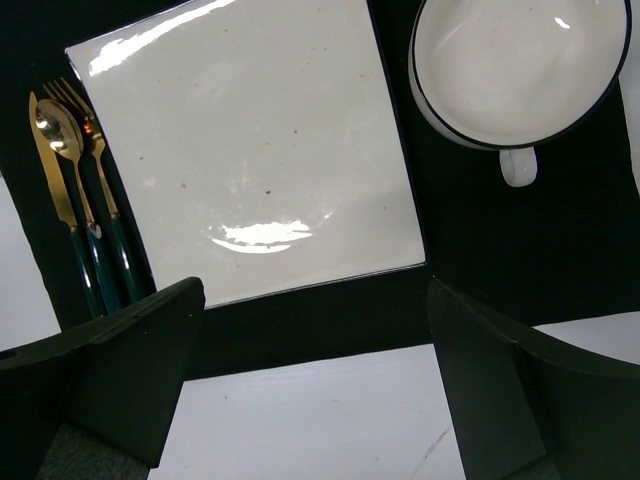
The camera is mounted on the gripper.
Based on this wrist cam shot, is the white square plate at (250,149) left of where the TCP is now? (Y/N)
Y
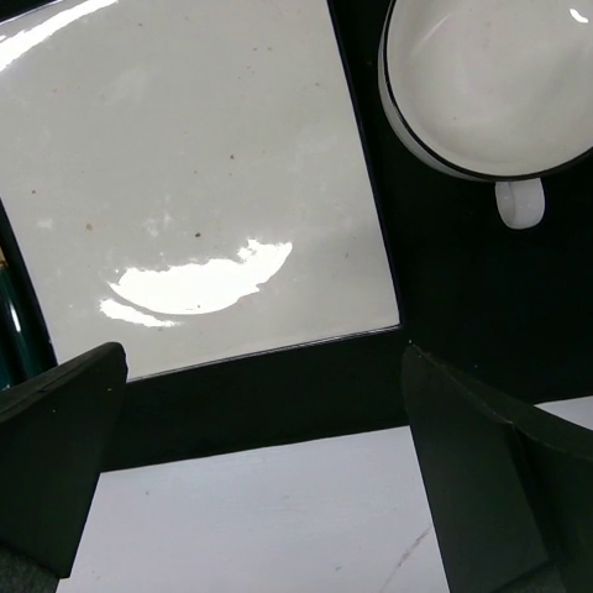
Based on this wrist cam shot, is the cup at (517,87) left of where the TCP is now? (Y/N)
N
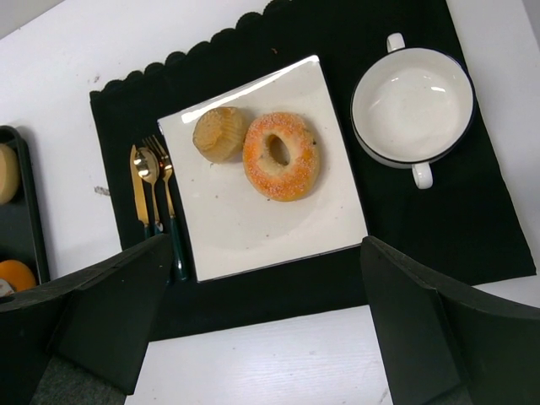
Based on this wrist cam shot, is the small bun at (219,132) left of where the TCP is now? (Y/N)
Y
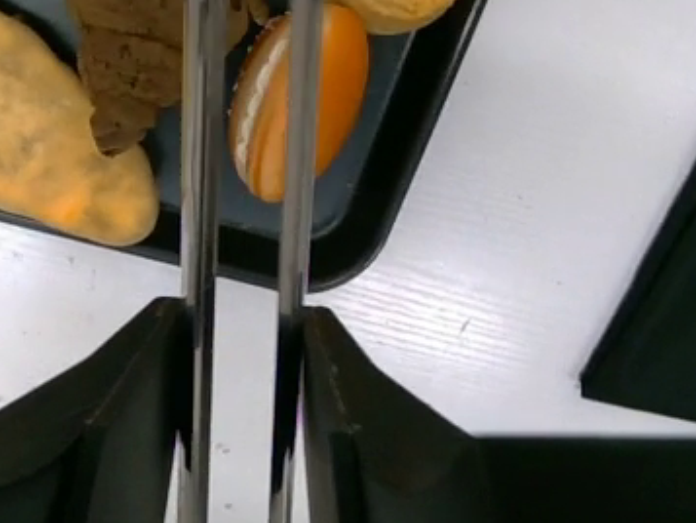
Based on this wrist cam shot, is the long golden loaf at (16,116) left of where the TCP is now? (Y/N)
Y
